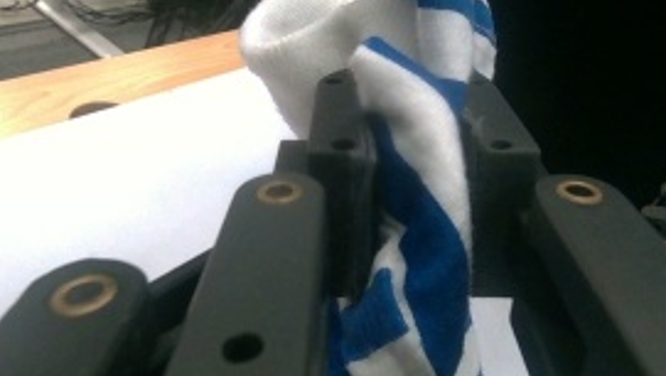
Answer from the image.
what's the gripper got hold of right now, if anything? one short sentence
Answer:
It's holding a blue and white striped piece of fabric that looks like a sock.
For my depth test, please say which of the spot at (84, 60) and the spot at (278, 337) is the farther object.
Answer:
The spot at (84, 60).
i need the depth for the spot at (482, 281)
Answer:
9.3 cm.
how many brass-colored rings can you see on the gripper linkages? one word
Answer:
Three
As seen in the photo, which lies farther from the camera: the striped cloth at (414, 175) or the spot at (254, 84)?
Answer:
The spot at (254, 84).
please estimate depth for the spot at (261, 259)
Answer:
6.6 cm.
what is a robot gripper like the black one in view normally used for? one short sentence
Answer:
It's used to grasp and hold objects so a robot can move them.
